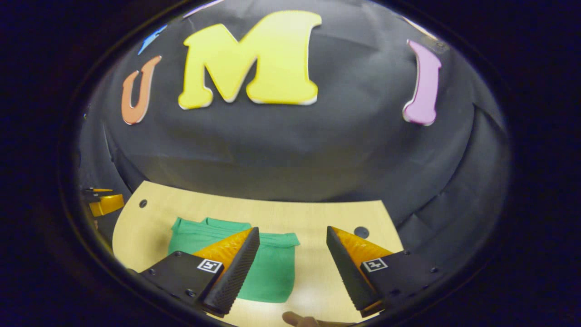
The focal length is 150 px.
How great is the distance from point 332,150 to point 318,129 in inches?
2.81

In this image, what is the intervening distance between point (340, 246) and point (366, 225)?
39.8 cm

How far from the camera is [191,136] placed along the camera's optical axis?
334 mm

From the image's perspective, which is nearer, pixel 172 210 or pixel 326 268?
pixel 326 268

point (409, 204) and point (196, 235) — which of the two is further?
point (409, 204)

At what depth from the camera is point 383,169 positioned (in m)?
0.387

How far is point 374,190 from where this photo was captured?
45.3cm

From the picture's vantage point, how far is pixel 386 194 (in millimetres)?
464

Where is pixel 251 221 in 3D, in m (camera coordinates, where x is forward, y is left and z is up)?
(0.417, 0.123, -0.190)

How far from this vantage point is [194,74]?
0.760 ft

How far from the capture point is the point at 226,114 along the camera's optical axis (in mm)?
303

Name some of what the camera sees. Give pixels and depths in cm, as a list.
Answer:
- wooden table [317, 213]: 45.7 cm

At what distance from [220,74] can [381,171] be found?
1.763 ft

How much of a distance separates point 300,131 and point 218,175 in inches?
11.45

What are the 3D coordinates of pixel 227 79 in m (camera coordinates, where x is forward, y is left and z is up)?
(0.252, 0.146, 0.228)

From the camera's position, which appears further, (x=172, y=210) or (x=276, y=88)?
(x=172, y=210)

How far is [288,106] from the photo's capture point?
0.292 meters

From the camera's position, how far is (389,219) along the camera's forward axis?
1.367ft
